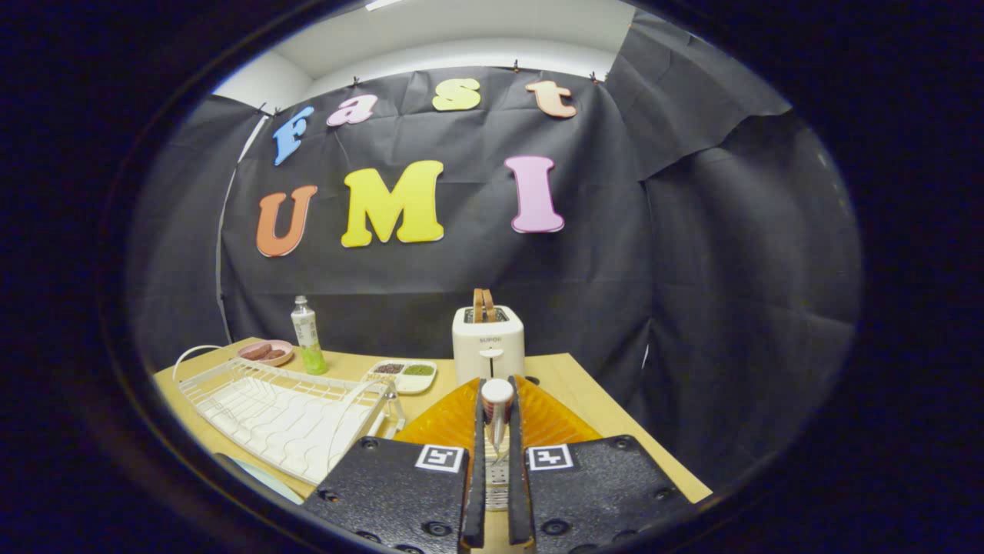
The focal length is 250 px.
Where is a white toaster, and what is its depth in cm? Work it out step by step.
Position in the image: (490, 343)
Opposite edges: (452, 347), (524, 340)
Span in pixels = sqrt((524 - 452)**2 + (347 - 340)**2) = 72 px
Physical span ~ 11.4 cm
Distance from the camera = focal length * physical span / span in pixels = 250 * 11.4 / 72 = 39.6 cm
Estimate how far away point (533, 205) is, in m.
0.717
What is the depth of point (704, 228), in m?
0.470
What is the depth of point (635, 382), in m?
0.774
